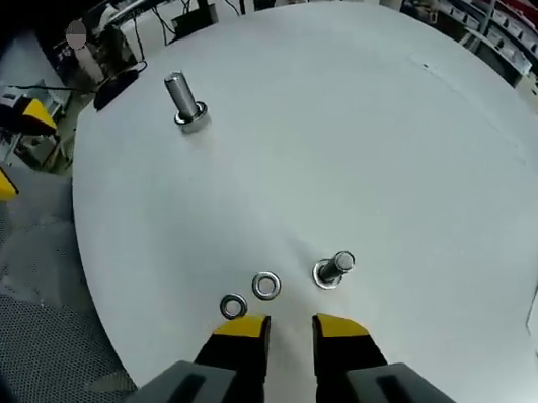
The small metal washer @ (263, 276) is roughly 0.7 in across.
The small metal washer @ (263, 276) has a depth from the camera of 5.7 in.
